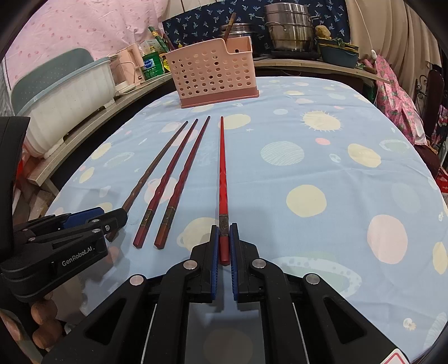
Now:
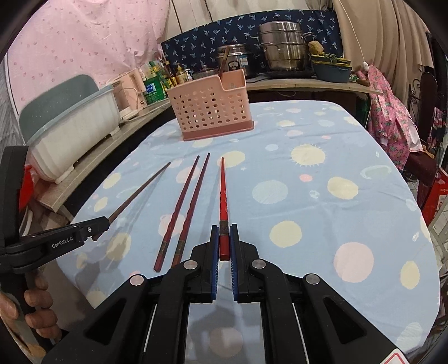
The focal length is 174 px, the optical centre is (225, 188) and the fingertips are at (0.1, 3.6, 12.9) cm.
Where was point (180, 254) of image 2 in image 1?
[167, 224]
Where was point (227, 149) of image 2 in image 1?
[229, 112]
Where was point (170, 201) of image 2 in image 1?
[161, 166]
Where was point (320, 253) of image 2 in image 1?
[350, 226]
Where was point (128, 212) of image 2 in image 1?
[114, 180]
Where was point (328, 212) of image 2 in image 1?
[353, 179]
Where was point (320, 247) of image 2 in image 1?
[350, 218]
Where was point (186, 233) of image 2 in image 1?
[178, 199]
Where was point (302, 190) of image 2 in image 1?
[320, 153]
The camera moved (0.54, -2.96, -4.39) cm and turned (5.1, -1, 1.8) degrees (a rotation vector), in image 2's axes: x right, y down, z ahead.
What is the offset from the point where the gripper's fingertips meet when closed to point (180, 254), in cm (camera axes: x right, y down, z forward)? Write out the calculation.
Same point in image 1: (167, 224)
Lens distortion: too large to triangulate
Depth: about 18.4 cm
Right of the camera: about -5.1 cm
Down from the camera: about 7.6 cm
Offset = (right, down, depth) - fingertips = (-5.1, 7.6, 18.4) - (0.1, 3.6, 12.9) = (-5.2, 4.0, 5.5) cm
Between the fingers? no
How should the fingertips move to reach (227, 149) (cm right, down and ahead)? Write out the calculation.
Same point in image 1: (229, 112)
Lens distortion: too large to triangulate
Depth: about 34.3 cm
Right of the camera = (x - centre x) * depth / focal length = (227 - 225) * 34.3 / 174 = 0.4 cm
Down from the camera = (y - centre y) * depth / focal length = (149 - 188) * 34.3 / 174 = -7.7 cm
Offset = (right, down, depth) - fingertips = (0.4, -7.7, 34.3) - (0.1, 3.6, 12.9) = (0.3, -11.3, 21.4) cm
Between the fingers? no
